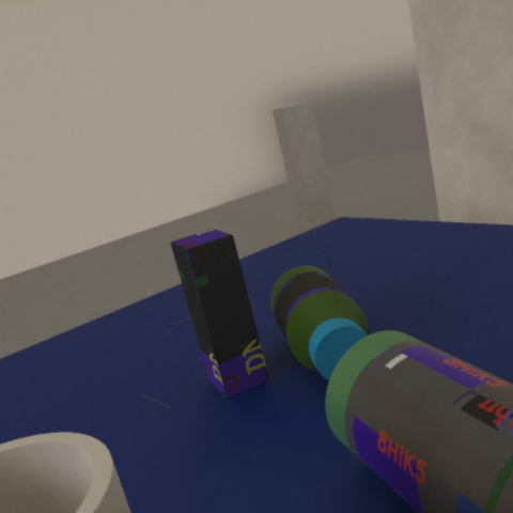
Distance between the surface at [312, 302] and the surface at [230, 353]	5.2 centimetres
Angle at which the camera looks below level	15°
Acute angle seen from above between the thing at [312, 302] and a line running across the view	82°
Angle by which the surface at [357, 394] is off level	52°
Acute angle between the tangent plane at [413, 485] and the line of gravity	4°
